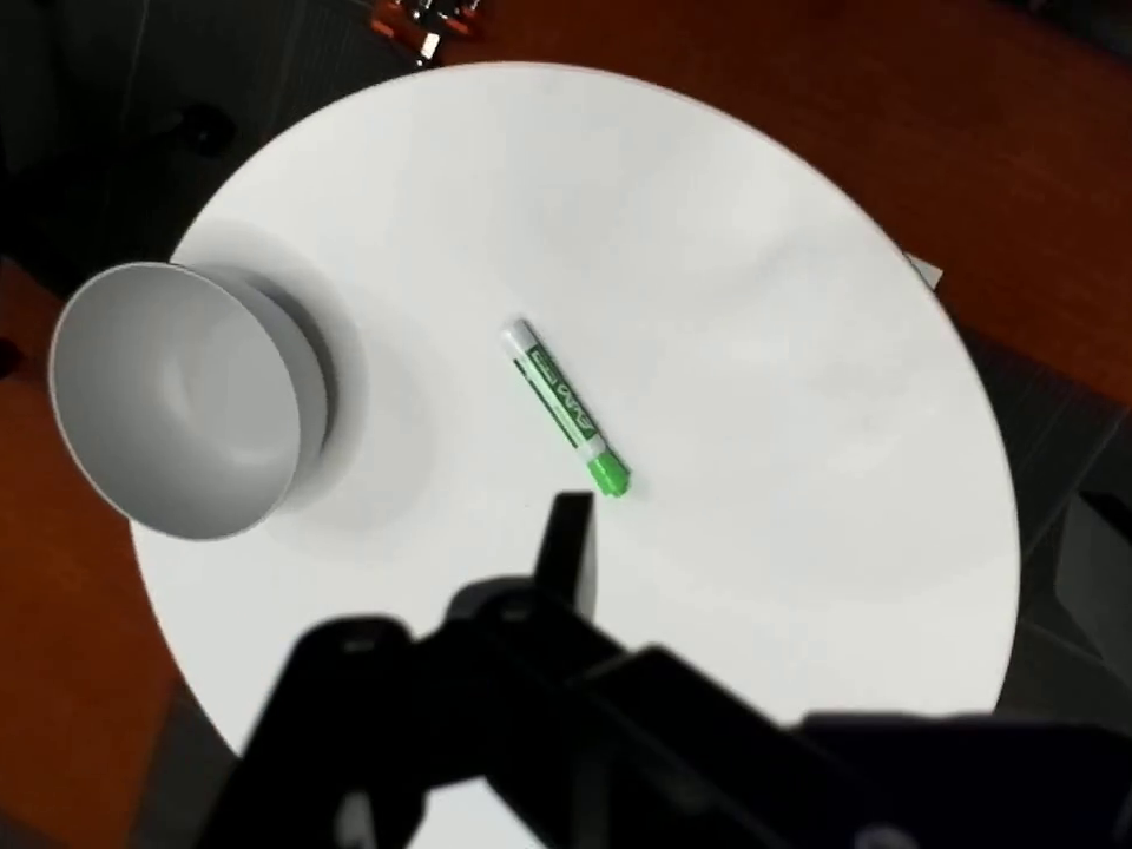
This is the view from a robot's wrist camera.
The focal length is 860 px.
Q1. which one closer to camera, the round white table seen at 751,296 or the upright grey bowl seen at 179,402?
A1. The round white table

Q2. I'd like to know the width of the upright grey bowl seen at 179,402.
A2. About 18.3 cm

